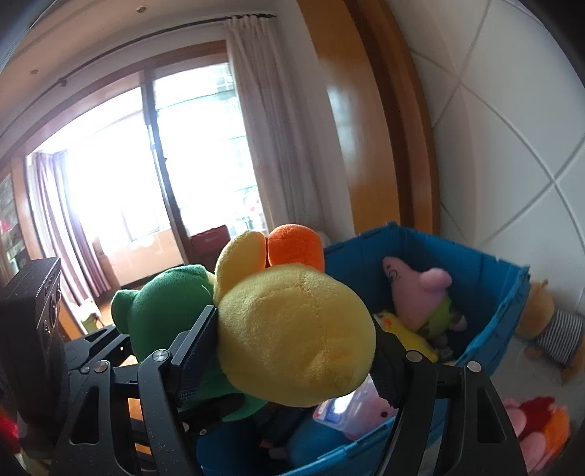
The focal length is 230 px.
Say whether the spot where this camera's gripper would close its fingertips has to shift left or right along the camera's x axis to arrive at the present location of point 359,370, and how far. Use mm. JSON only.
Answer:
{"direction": "right", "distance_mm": 24}

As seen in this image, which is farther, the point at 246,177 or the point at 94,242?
the point at 94,242

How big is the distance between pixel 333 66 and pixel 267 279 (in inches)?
38.81

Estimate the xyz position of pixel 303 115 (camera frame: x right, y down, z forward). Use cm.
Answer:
(10.2, -90.9, 132.7)

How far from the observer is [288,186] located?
1.415 meters

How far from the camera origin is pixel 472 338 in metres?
0.357

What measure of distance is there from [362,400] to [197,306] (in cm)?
19.2

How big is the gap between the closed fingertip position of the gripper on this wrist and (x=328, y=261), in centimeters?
38.8

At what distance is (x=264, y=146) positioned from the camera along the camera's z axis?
1236 mm

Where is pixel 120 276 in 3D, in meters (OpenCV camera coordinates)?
(-2.934, 0.459, 3.127)

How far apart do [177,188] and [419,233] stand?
1.453 meters

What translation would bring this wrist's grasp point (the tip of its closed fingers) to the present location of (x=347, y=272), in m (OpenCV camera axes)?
(0.143, 0.019, 0.401)

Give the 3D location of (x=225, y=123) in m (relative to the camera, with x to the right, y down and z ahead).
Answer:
(-0.443, -0.888, 1.354)

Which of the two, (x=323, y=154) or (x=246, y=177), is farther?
(x=246, y=177)

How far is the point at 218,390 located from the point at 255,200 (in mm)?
1596

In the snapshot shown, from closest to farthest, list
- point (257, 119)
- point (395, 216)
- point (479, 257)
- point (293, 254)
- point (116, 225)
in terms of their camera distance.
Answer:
point (293, 254), point (479, 257), point (395, 216), point (257, 119), point (116, 225)

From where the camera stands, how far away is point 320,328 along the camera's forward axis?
7.4 centimetres

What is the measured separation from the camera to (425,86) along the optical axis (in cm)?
51.3

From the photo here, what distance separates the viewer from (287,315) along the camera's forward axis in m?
0.082

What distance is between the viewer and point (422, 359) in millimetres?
68

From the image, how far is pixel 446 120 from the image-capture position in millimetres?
514

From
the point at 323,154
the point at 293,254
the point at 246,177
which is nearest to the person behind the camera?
the point at 293,254

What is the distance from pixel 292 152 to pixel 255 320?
147.5 centimetres

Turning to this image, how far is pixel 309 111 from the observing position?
4.209 ft

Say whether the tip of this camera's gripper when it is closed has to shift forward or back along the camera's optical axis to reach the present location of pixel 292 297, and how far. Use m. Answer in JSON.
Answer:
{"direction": "back", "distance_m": 0.041}

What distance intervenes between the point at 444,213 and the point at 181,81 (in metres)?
1.822
